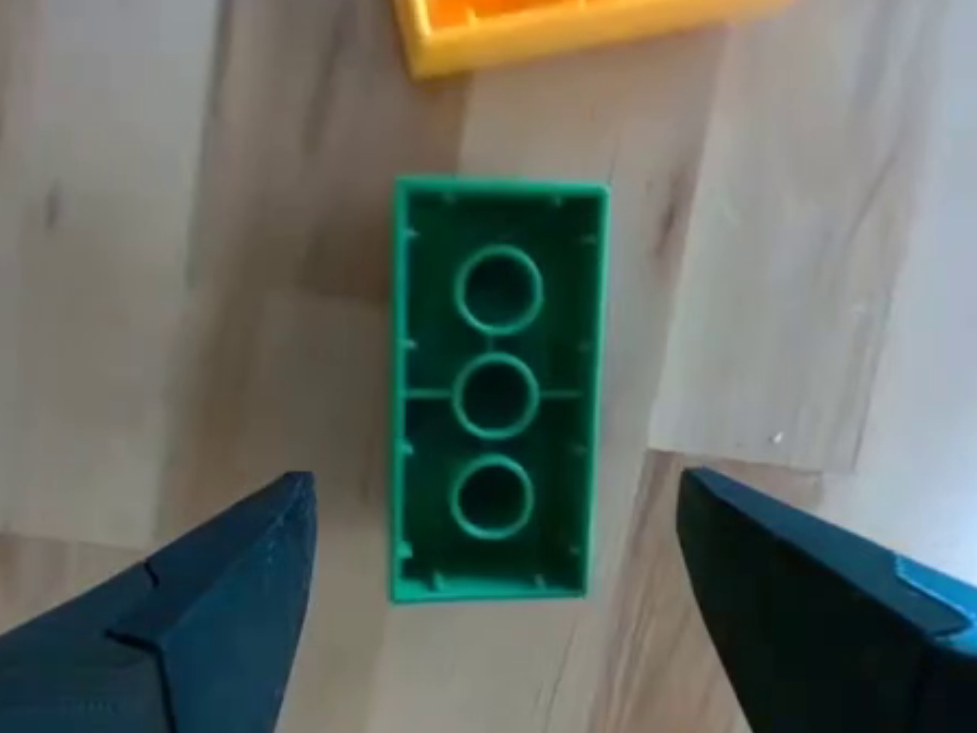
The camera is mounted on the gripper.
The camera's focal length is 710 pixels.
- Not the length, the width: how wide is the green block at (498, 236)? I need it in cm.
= 3.1
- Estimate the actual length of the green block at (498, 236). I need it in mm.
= 63
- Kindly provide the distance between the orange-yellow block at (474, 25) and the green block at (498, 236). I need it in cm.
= 3.0
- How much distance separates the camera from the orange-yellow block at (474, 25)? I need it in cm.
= 10.0
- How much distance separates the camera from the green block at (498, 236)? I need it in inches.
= 4.2
